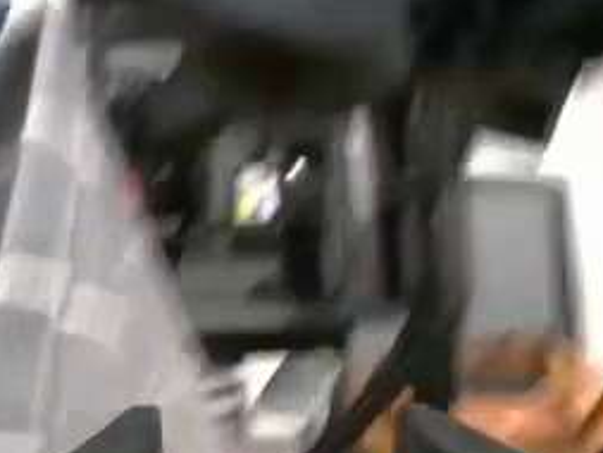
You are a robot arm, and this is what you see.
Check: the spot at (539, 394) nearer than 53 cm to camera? nope
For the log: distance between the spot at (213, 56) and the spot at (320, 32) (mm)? ~27 mm
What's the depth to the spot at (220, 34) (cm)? ~19.0 cm
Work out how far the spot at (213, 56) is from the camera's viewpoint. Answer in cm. ~19.8 cm
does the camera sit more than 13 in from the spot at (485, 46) nope
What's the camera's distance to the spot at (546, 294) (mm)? ~1367 mm
